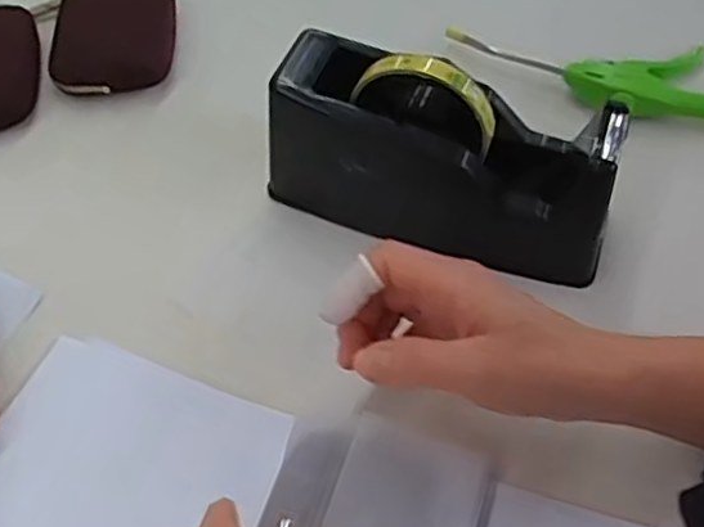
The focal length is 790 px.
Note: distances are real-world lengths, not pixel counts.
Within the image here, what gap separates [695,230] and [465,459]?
0.861 ft

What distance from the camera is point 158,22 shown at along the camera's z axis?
55.7 cm

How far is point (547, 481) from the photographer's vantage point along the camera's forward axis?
1.343 feet

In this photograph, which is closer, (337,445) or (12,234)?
(337,445)

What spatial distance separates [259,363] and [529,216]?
0.167 metres

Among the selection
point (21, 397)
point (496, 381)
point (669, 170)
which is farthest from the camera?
point (669, 170)

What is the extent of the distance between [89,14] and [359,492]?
1.283 feet

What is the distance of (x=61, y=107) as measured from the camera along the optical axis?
1.749 feet

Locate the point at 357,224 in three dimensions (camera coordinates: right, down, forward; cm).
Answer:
(0.3, -2.4, 47.9)

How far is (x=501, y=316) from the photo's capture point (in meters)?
0.338

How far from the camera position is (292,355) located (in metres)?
0.429

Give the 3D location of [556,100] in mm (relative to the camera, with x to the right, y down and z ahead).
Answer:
(148, -118, 559)

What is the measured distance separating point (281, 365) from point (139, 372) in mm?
72

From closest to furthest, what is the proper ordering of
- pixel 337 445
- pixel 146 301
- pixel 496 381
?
pixel 496 381 → pixel 337 445 → pixel 146 301

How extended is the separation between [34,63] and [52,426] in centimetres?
27.2

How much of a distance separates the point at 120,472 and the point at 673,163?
389mm

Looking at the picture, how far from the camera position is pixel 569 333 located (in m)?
0.343

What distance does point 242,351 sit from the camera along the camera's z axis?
1.430 ft

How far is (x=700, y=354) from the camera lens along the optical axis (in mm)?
349

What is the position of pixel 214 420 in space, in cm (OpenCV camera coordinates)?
(-6.9, 7.9, 40.7)

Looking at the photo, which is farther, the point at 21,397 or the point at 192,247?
the point at 192,247

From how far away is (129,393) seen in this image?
1.344ft
